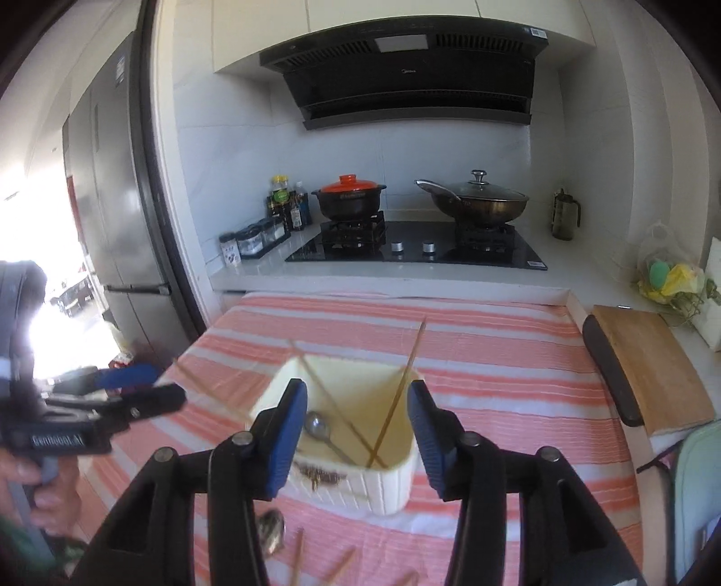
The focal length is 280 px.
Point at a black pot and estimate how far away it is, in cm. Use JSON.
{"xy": [349, 200], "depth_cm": 80.8}
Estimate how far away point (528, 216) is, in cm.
93.3
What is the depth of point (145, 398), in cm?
12.0
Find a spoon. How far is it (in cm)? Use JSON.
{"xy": [316, 426], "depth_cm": 34.7}
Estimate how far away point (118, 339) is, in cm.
131.3
